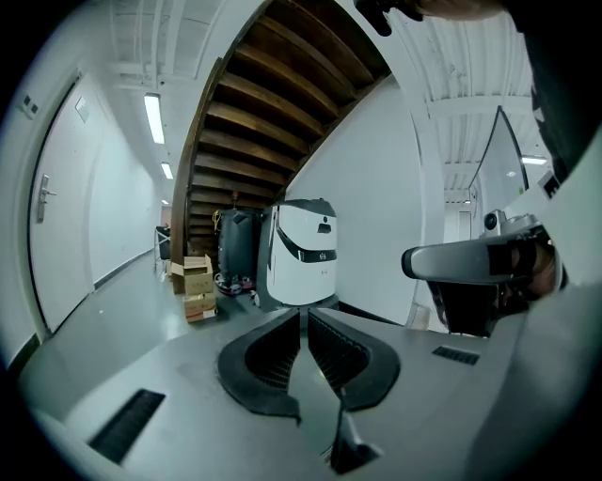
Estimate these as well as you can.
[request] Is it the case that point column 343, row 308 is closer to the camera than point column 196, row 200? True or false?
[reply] True.
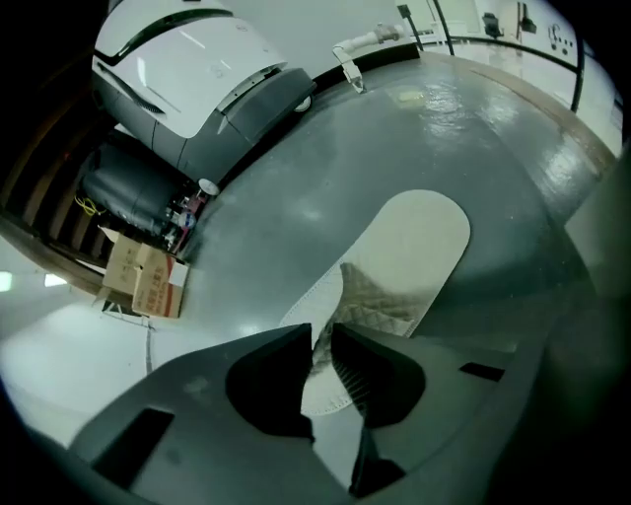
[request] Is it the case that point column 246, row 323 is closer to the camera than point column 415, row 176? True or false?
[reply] False.
